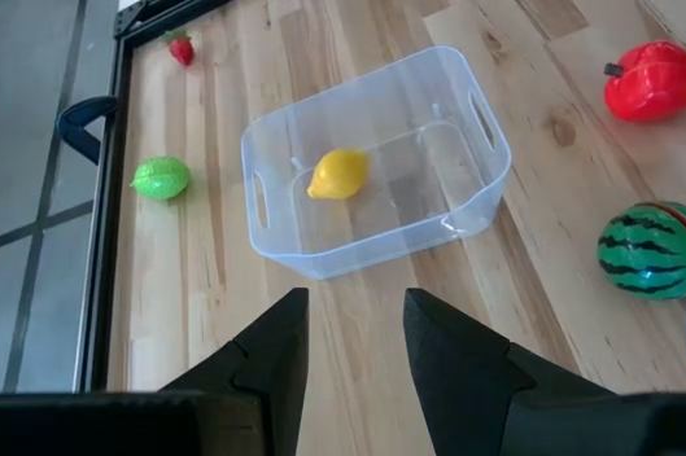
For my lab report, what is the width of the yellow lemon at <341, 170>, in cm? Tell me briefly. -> 4.9 cm
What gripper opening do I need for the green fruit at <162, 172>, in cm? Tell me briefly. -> Something like 5.8 cm.
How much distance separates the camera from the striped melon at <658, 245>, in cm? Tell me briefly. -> The striped melon at <658, 245> sits about 24.8 cm away.
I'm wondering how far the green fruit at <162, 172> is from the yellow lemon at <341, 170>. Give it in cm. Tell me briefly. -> 20.3 cm or so.
